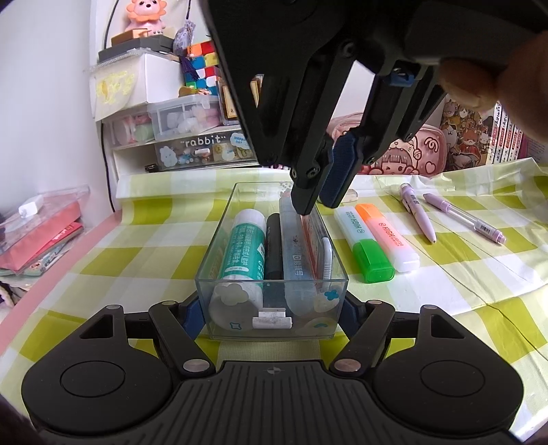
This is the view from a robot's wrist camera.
| tabletop pixel | (143, 273) |
| nearest to cam (point (471, 275)|point (443, 145)) | point (471, 275) |
| pixel of the green-capped white highlighter | (363, 246) |
| orange highlighter (x, y) | (387, 236) |
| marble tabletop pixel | not in the image |
